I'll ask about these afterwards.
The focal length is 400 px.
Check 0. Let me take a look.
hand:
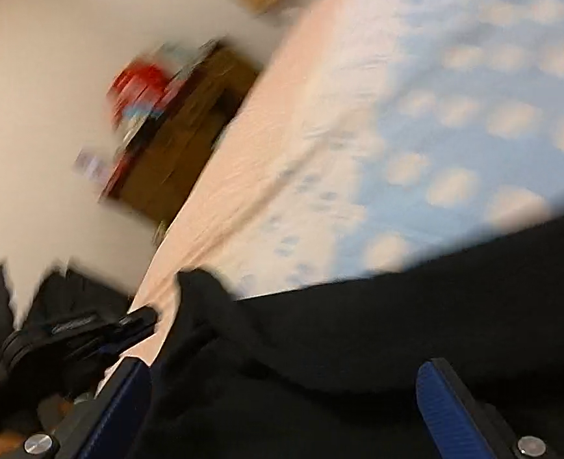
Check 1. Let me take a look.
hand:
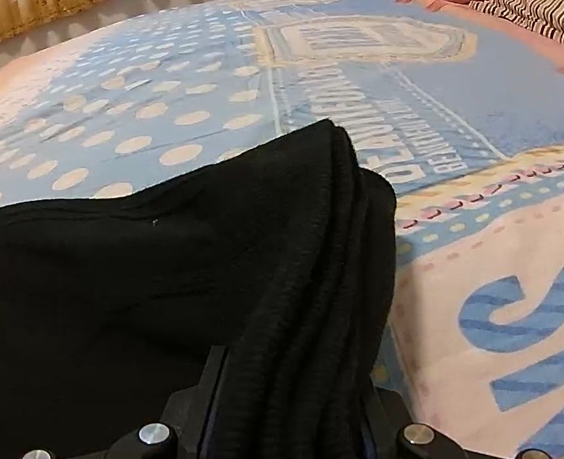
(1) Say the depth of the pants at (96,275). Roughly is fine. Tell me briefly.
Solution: The z-distance from the camera to the pants at (96,275) is 6 inches.
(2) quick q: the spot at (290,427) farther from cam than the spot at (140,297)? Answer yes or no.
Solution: no
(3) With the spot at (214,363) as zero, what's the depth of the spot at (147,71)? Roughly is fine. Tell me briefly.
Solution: The spot at (147,71) is farther from the camera than the spot at (214,363) by 15 inches.
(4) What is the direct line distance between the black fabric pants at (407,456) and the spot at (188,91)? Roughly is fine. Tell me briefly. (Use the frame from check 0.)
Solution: Going straight from the black fabric pants at (407,456) to the spot at (188,91) covers 89 inches.
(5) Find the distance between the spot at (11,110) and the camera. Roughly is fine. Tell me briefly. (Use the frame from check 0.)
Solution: The spot at (11,110) appears at a camera distance of 78 inches.
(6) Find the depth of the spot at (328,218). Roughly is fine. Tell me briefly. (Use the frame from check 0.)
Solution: Looking through the camera, the spot at (328,218) is about 12 inches away.
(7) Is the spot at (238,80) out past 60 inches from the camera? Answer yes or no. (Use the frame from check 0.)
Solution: yes
